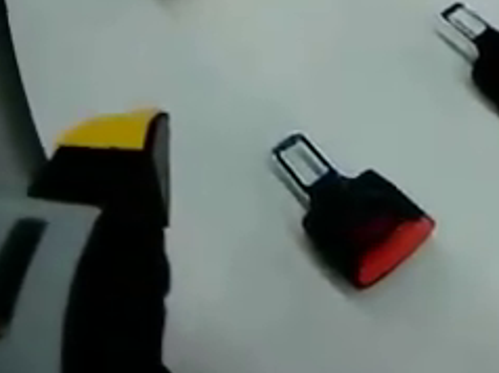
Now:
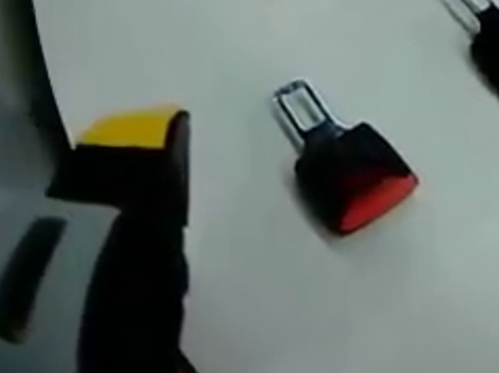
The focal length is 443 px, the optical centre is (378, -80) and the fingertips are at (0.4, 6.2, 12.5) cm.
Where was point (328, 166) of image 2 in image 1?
[337, 219]
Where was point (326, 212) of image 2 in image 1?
[341, 266]
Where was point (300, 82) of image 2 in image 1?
[298, 136]
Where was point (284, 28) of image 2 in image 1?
[274, 81]
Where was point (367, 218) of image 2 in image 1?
[386, 269]
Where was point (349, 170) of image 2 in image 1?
[359, 221]
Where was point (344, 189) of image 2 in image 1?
[357, 240]
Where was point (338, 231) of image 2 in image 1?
[357, 284]
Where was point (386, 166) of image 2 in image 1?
[399, 212]
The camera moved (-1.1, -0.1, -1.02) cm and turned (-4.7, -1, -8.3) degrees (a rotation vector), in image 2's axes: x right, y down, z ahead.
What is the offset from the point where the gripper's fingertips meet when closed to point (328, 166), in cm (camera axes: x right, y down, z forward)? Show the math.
In image 1: (337, 219)
Lens distortion: too large to triangulate
Estimated depth ≈ 18.9 cm
Right of the camera ≈ -2.4 cm
Down from the camera ≈ 11.9 cm
Offset = (right, down, depth) - fingertips = (-2.4, 11.9, 18.9) - (0.4, 6.2, 12.5) = (-2.8, 5.7, 6.4) cm
Is that point where the fingertips would close? no
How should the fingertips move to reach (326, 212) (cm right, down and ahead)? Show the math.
In image 1: (341, 266)
Lens distortion: too large to triangulate
Estimated depth ≈ 17.9 cm
Right of the camera ≈ -2.5 cm
Down from the camera ≈ 14.1 cm
Offset = (right, down, depth) - fingertips = (-2.5, 14.1, 17.9) - (0.4, 6.2, 12.5) = (-2.9, 7.9, 5.4) cm
Is that point where the fingertips would close? no
